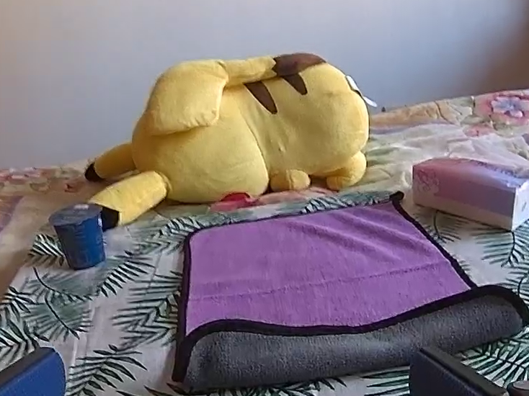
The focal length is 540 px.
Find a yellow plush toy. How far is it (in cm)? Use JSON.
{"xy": [243, 132], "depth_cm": 81.6}
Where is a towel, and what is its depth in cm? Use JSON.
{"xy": [318, 276], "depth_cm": 54.5}
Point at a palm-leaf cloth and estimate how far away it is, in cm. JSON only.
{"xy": [120, 305], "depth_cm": 54.7}
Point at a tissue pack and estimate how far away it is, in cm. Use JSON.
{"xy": [473, 190], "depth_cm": 61.2}
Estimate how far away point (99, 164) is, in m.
0.968
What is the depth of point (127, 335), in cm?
49.3
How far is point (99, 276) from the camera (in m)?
0.610
